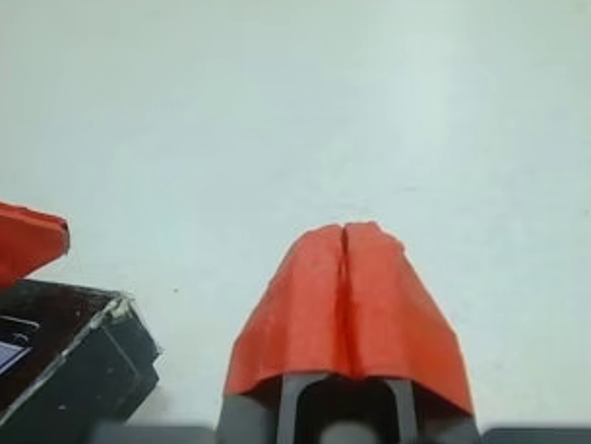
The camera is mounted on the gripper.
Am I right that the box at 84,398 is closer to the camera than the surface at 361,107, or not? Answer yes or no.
yes
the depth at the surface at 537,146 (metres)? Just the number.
0.279
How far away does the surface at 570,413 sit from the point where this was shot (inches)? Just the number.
5.7
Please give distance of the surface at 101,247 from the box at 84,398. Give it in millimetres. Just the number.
121
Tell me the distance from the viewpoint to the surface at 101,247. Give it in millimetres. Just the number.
266
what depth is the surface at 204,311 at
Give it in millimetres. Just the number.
213
